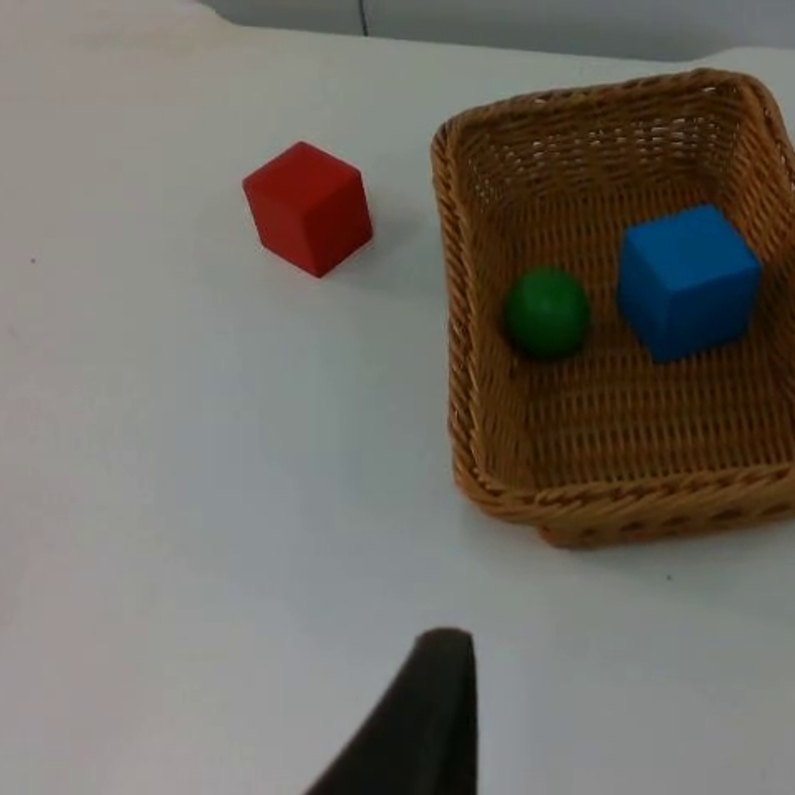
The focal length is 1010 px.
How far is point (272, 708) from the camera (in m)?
0.413
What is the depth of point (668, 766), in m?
0.390
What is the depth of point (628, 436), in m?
0.481
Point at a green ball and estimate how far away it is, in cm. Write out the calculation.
Pixel: (545, 313)
Edge pixels: (547, 267), (547, 360)
Span in pixels = 360 - 267 = 93 px
Actual span ≈ 4.6 cm
Distance from the camera = focal length × actual span / span in pixels = 1010 × 4.6 / 93 = 50.0 cm
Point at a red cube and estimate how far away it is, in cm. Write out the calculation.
Pixel: (308, 206)
Edge pixels: (277, 157), (345, 257)
Span in pixels = √((345 - 277)² + (257 - 157)²) = 121 px
Actual span ≈ 6.6 cm
Distance from the camera = focal length × actual span / span in pixels = 1010 × 6.6 / 121 = 55.1 cm
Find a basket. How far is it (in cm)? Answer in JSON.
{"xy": [489, 481], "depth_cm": 40.2}
